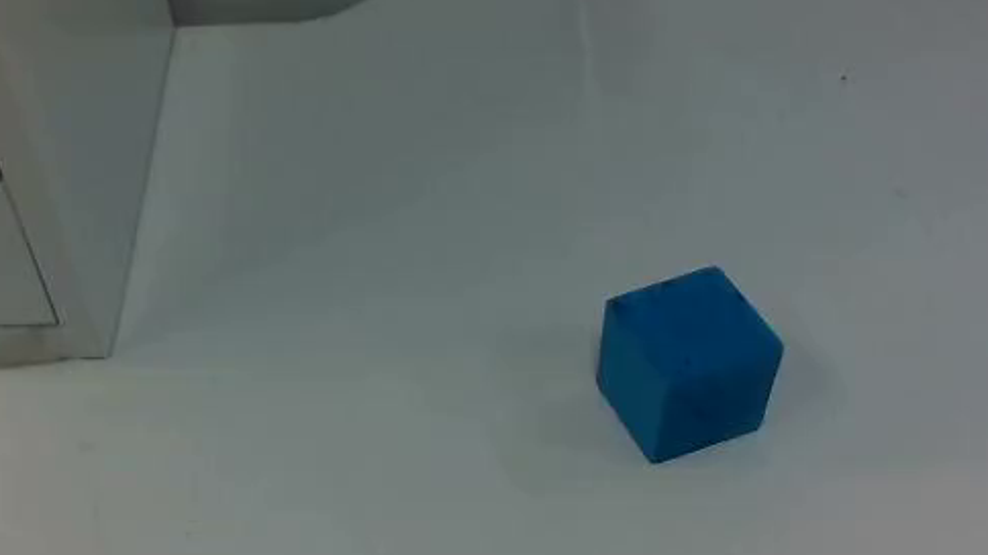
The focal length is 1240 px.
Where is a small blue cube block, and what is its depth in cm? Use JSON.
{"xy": [690, 356], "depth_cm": 46.4}
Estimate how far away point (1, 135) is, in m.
0.457
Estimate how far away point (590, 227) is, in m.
0.592
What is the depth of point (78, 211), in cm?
51.3
